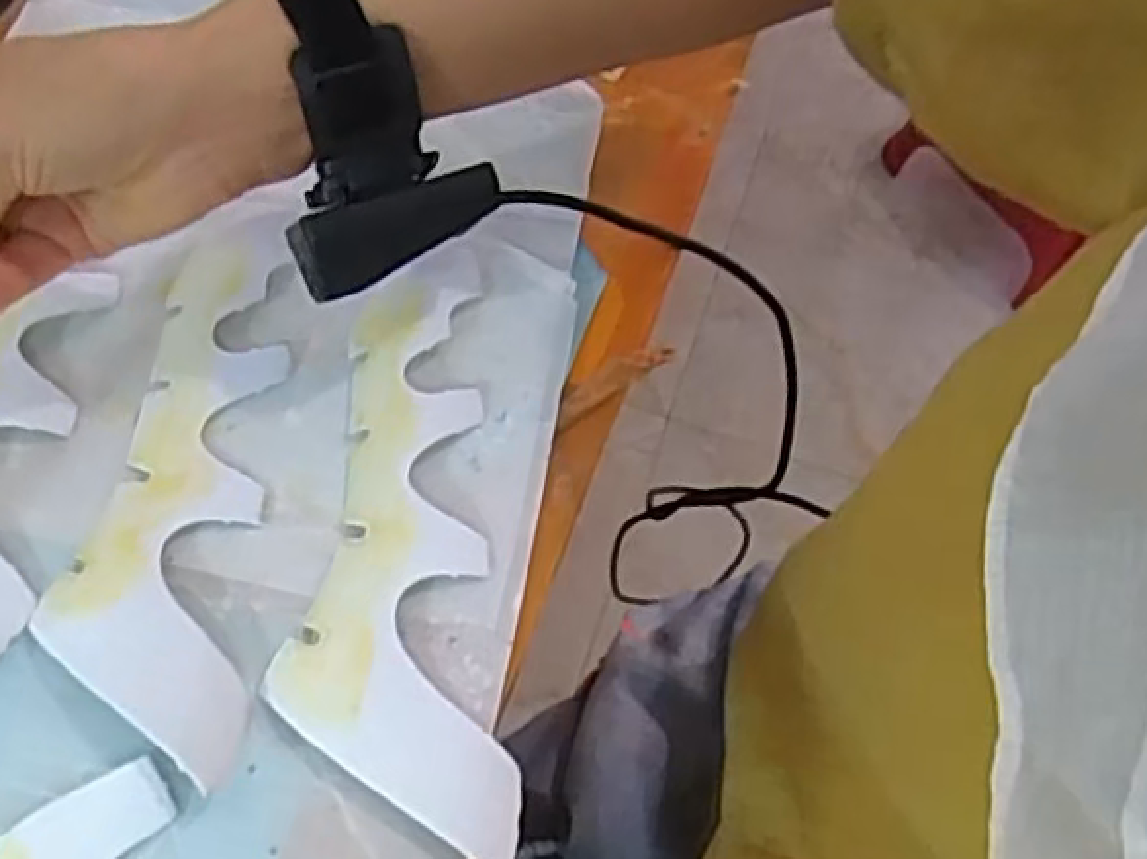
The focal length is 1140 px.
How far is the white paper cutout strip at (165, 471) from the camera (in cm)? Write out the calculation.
Opposite edges: (267, 207), (195, 788)
True size: about 20.0 cm
Size in the image = sqrt((267 - 195)^2 + (788 - 207)^2) = 585 px
Distance from the camera = focal length * true size / size in the image = 1140 * 20.0 / 585 = 39.0 cm
